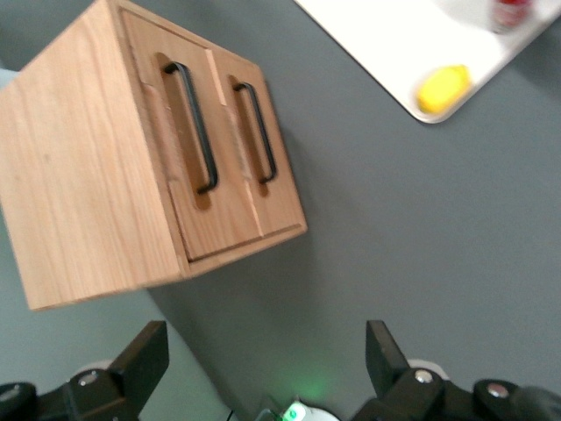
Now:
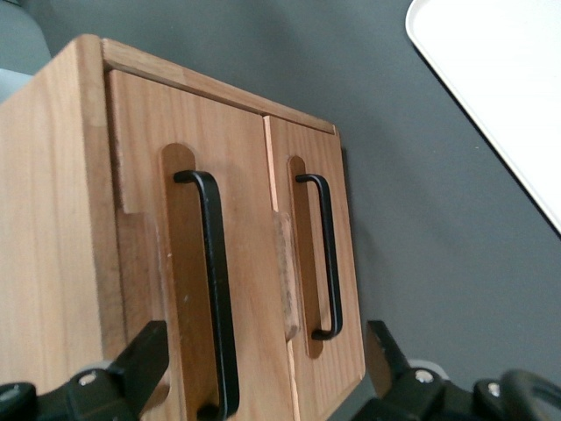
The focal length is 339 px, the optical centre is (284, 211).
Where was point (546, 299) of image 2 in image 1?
[398, 142]
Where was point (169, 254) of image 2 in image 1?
[168, 108]
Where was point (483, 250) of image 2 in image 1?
[360, 123]
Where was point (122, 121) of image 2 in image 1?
[133, 37]
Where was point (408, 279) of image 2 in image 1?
[322, 157]
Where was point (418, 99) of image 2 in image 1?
[306, 37]
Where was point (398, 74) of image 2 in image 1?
[291, 24]
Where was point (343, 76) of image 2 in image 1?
[257, 32]
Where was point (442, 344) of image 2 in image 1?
[349, 193]
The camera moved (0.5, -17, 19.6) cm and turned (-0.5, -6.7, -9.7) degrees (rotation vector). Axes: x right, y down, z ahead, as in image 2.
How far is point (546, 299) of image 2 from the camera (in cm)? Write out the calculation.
Match in image 1: (398, 142)
Lens distortion: small
Corrected for the turn = (398, 142) rotated by (0.5, 6.7, 9.7) degrees = (455, 160)
Parallax in y = 160 - 299 = -139 px
Pixels from centre = 160 - 211 = -51 px
Depth = (focal length × move down - pixels from centre × move ahead) / parallax = (339 × (-17) - (-51) × 19.6) / (-139) = (-5763 - (-999.6)) / (-139) = -4763.4 / (-139) = 34.3 cm
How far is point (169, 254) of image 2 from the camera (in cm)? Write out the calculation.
Match in image 1: (168, 108)
Lens distortion: small
Corrected for the turn = (168, 108) rotated by (0.5, 6.7, 9.7) degrees = (229, 93)
Parallax in y = 93 - 254 = -161 px
Pixels from centre = 93 - 211 = -118 px
Depth = (focal length × move down - pixels from centre × move ahead) / parallax = (339 × (-17) - (-118) × 19.6) / (-161) = (-5763 - (-2312.8)) / (-161) = -3450.2 / (-161) = 21.4 cm
